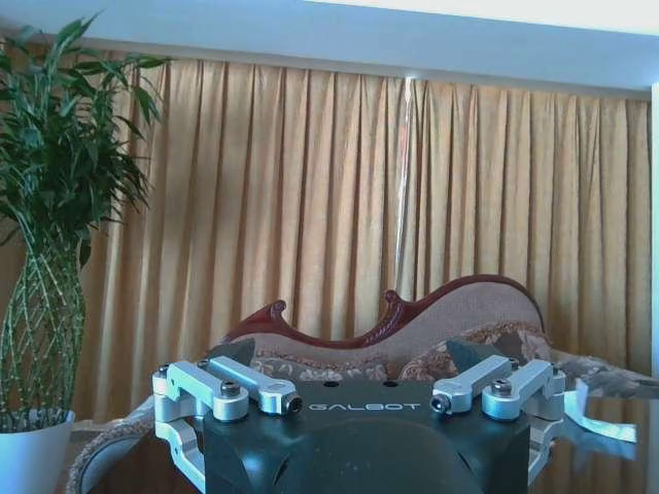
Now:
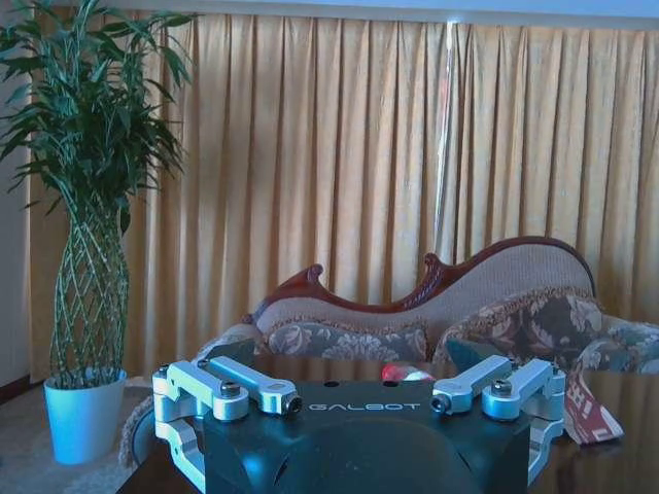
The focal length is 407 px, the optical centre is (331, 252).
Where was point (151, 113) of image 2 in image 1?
[119, 148]
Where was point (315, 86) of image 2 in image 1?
[282, 130]
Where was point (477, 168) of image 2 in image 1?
[434, 210]
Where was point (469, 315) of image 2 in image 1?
[427, 350]
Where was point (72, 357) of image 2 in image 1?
[16, 397]
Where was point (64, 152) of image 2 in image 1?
[25, 183]
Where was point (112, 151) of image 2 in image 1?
[77, 184]
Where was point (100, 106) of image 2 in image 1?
[67, 139]
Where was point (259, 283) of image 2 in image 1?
[222, 319]
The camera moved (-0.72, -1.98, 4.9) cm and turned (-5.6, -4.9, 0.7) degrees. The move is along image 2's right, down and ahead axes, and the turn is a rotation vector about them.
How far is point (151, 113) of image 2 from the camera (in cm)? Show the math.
In image 1: (119, 148)
Lens distortion: small
Corrected for the turn = (119, 148) rotated by (5.6, 4.9, -0.7) degrees = (155, 112)
Parallax in x = 155 − 151 = 4 px, too small to triangulate
Depth ≈ 244.8 cm
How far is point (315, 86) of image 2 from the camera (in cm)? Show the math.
In image 1: (282, 130)
Lens distortion: small
Corrected for the turn = (282, 130) rotated by (5.6, 4.9, -0.7) degrees = (314, 87)
Parallax in x = 314 − 315 = -1 px, too small to triangulate
Depth ≈ 246.8 cm
